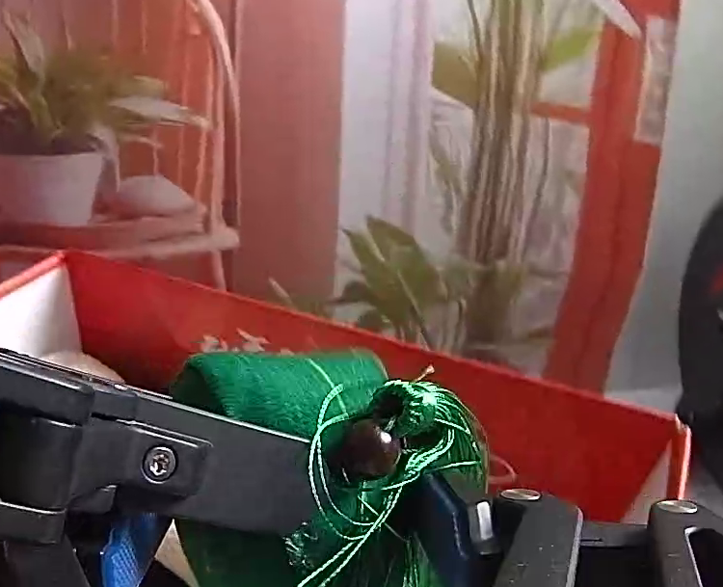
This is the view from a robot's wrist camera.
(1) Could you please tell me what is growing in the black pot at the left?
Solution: The pot is white; it holds a leafy plant.
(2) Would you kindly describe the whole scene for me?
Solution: Dark mechanical gripper parts reach in from the bottom of the view, close to a shiny green item with loose threads and a bead. Behind them is a red box with a pale interior. The background shows leafy plants, a chair-like stand and reddish frames, with a dark rounded object at the right edge.
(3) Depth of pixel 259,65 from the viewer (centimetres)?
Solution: 73.2 cm.
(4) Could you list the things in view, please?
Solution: In view are dark gripper parts, a green threaded item with a bead, a box, leafy plants, a pot on a chair-like stand, and a dark rounded object at the right edge.
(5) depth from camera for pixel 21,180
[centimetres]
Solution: 75.6 cm.
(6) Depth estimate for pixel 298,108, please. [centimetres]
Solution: 76.0 cm.
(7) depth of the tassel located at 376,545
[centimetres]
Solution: 12.9 cm.
